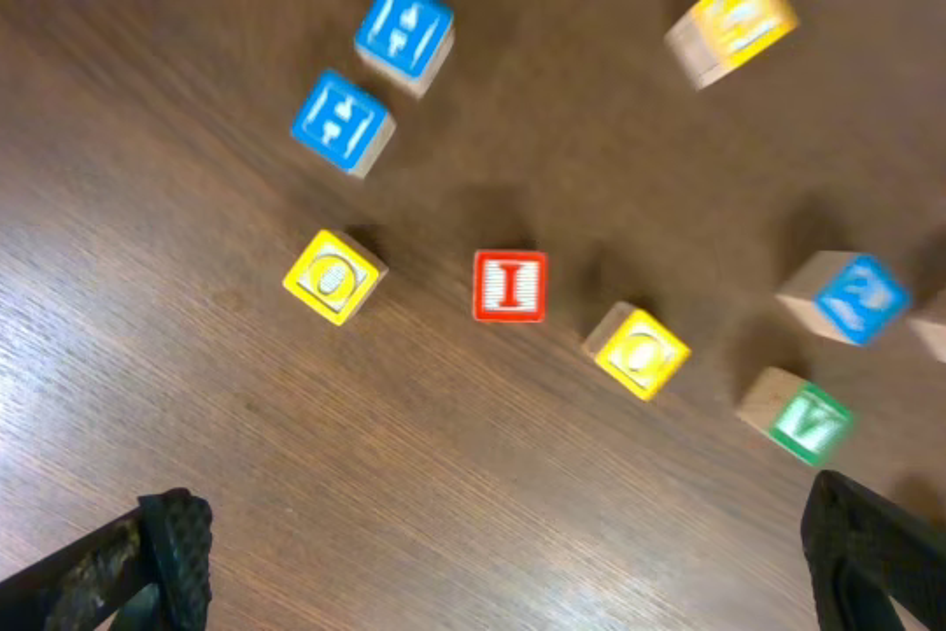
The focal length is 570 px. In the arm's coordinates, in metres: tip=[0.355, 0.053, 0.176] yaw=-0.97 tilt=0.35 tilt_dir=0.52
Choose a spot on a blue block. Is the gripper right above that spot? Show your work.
Blue block: at (864, 298)
Where the gripper would land: (476, 343)
Offset right in the image ≈ 0.171 m
Offset up in the image ≈ 0.026 m
Image right, in the arm's axes = (cos(yaw), sin(yaw)) = (cos(-0.97), sin(-0.97)) = (0.565, -0.825)
Image up, in the arm's axes = (-sin(yaw), cos(yaw)) = (0.825, 0.565)
Move = offset right × image right + offset up × image up = 0.171 × (0.565, -0.825) + 0.026 × (0.825, 0.565) = (0.118, -0.126) m
Goal = tip + move = (0.355, 0.053) + (0.118, -0.126) = (0.473, -0.073) m
Distance to move = √(0.118² + (-0.126)²) = 0.173 m
Lined up (within 0.02 m)? 0.173 ≥ 0.02, so no
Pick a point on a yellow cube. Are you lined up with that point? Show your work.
Yellow cube: at (635, 349)
Where the gripper would land: (476, 343)
Offset right in the image ≈ 0.069 m
Offset up in the image ≈ 0.003 m
Image right, in the arm's axes = (cos(yaw), sin(yaw)) = (cos(-0.97), sin(-0.97)) = (0.565, -0.825)
Image up, in the arm's axes = (-sin(yaw), cos(yaw)) = (0.825, 0.565)
Move = offset right × image right + offset up × image up = 0.069 × (0.565, -0.825) + 0.003 × (0.825, 0.565) = (0.041, -0.055) m
Goal = tip + move = (0.355, 0.053) + (0.041, -0.055) = (0.396, -0.002) m
Distance to move = √(0.041² + (-0.055)²) = 0.069 m
Lined up (within 0.02 m)? 0.069 ≥ 0.02, so no
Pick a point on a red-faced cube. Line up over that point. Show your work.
Red-faced cube: at (510, 272)
Where the gripper would land: (476, 343)
Offset right in the image ≈ 0.013 m
Offset up in the image ≈ 0.036 m
Image right, in the arm's axes = (cos(yaw), sin(yaw)) = (cos(-0.97), sin(-0.97)) = (0.565, -0.825)
Image up, in the arm's axes = (-sin(yaw), cos(yaw)) = (0.825, 0.565)
Move = offset right × image right + offset up × image up = 0.013 × (0.565, -0.825) + 0.036 × (0.825, 0.565) = (0.037, 0.010) m
Goal = tip + move = (0.355, 0.053) + (0.037, 0.010) = (0.392, 0.063) m
Distance to move = √(0.037² + 0.010²) = 0.038 m
Lined up already (within 0.02 m)? 0.038 ≥ 0.02, so no
